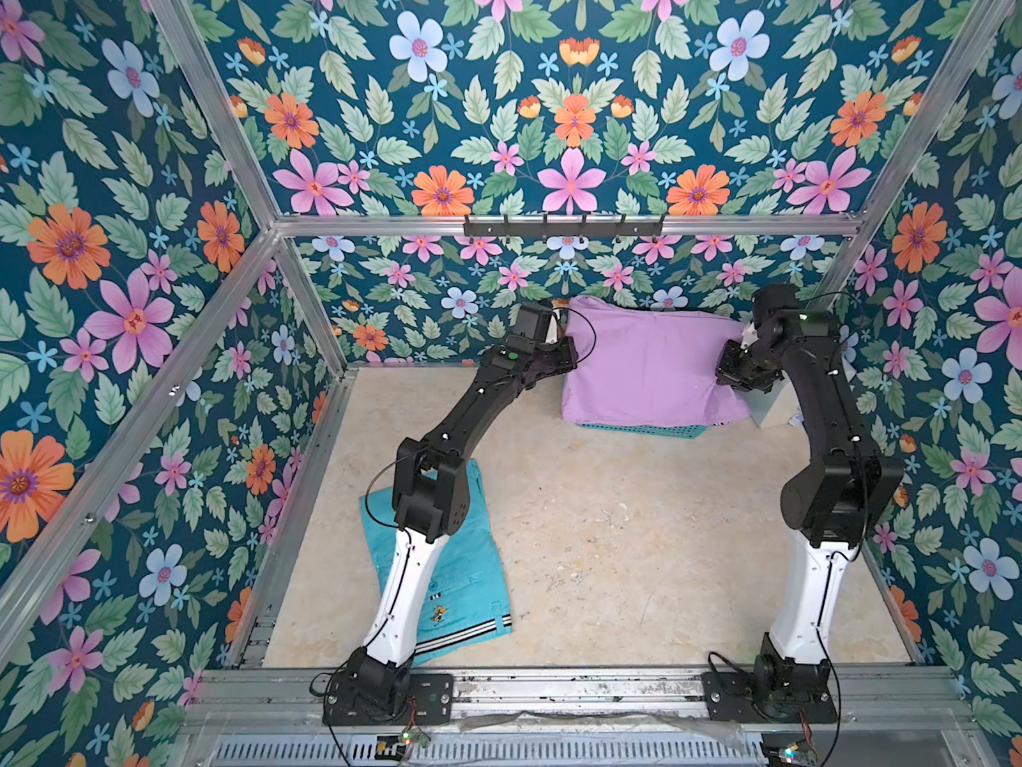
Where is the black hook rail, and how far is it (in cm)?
(506, 229), 94.3 cm
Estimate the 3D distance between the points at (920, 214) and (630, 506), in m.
0.749
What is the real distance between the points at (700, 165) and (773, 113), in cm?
13.5
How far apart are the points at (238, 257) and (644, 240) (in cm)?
80.1
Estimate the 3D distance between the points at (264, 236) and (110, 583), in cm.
64.6
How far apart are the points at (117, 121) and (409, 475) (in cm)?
63.2
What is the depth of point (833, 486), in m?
0.547
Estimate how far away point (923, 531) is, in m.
0.841
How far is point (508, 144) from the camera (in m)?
0.843
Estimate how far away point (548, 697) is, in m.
0.764
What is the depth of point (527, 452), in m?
1.062
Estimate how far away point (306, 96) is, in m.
0.784
